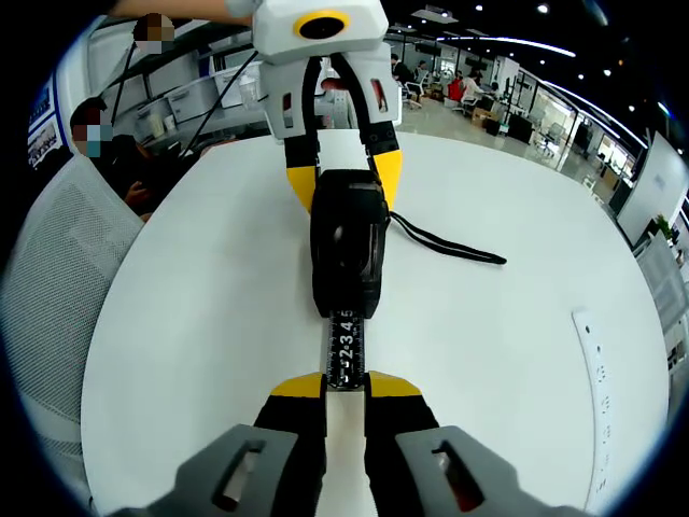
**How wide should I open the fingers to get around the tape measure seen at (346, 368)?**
The tape measure seen at (346, 368): about 0.021 m.

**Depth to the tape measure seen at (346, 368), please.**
Estimated at 0.122 m.

